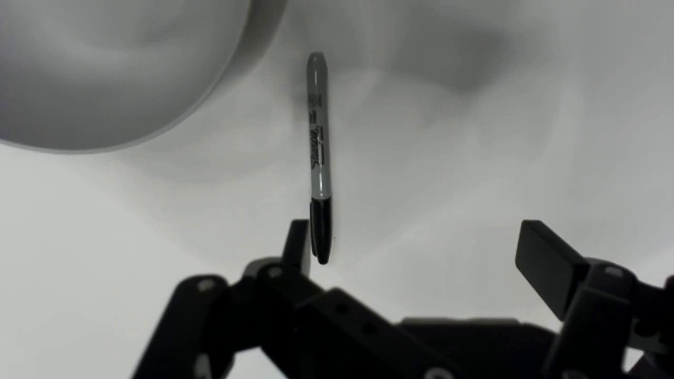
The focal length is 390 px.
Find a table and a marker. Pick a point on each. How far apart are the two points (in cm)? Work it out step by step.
Table: pixel (105, 273), depth ≈ 27.8 cm
Marker: pixel (319, 152), depth ≈ 23.8 cm
Offset in the image plane ≈ 17.7 cm
Depth offset = 27.8 - 23.8 = 4.0 cm
Total distance = sqrt(offset in the image plane^2 + depth offset^2) = sqrt(17.7^2 + 4.0^2) = 18.1 cm
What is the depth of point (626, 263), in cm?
28.1
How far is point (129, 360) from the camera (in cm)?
31.0
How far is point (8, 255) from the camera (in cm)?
27.0
